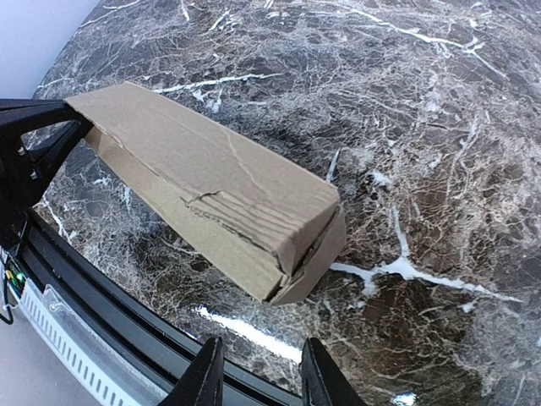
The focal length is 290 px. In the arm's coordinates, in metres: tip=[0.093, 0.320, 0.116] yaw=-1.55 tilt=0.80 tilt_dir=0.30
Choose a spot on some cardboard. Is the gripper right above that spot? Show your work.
Cardboard: pixel (262, 217)
Spot straight below the gripper: (305, 322)
Gap right in the picture: about 0.002 m
Gap up in the picture: about 0.047 m
Picture right, in the arm's axes = (cos(yaw), sin(yaw)) = (cos(-1.55), sin(-1.55)) = (0.021, -1.000)
Picture up, in the arm's axes = (-sin(yaw), cos(yaw)) = (1.000, 0.021)
Move = gap right * picture right + gap up * picture up = 0.002 * (0.021, -1.000) + 0.047 * (1.000, 0.021) = (0.047, -0.001) m
Goal = tip + move = (0.093, 0.320) + (0.047, -0.001) = (0.140, 0.319) m
Length of the move = sqrt(0.047^2 + (-0.001)^2) = 0.047 m
Lined up (within 0.02 m)? 0.047 >= 0.02, so no
